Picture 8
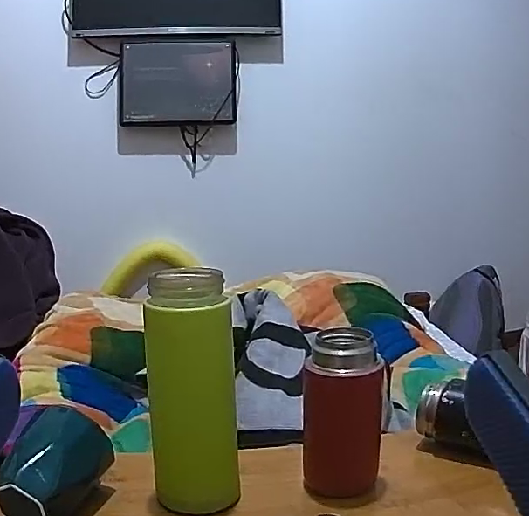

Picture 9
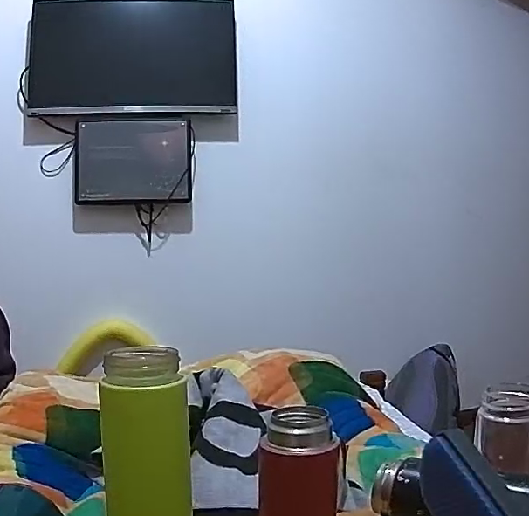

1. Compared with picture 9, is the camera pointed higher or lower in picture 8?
lower
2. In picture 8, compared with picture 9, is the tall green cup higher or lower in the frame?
higher
